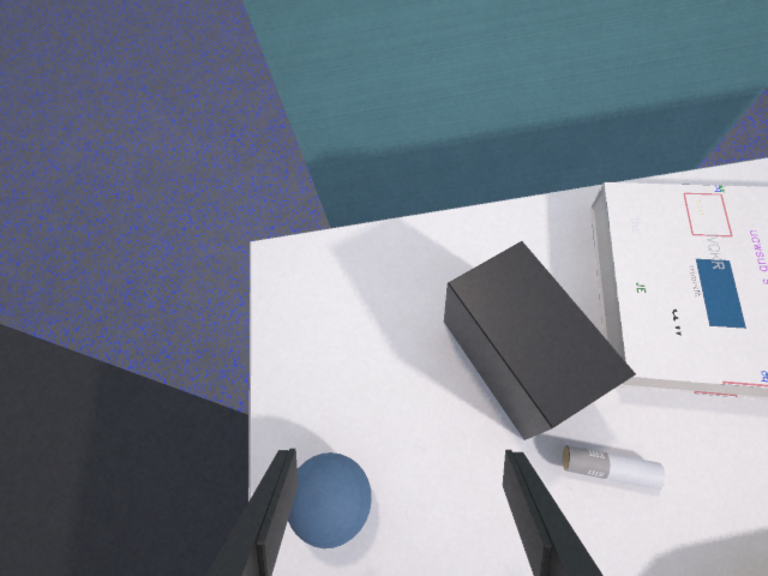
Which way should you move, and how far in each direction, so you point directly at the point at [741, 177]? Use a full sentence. The move is 258 millimeters to the right and 88 millimeters up.
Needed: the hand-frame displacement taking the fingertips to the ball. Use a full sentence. Shift 33 millimeters to the left, 64 millimeters down and 54 millimeters forward.
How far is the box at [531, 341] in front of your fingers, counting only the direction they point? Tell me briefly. Close to 82 millimeters.
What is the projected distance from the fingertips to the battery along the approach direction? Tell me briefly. Approx. 80 millimeters.
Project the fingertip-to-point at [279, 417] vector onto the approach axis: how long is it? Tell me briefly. 122 millimeters along the approach axis.
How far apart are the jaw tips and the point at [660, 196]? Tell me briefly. Looks like 260 millimeters.
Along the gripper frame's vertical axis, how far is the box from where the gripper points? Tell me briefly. 10 millimeters up in the wrist view.
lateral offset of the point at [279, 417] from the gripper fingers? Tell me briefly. Should be 76 millimeters to the left.
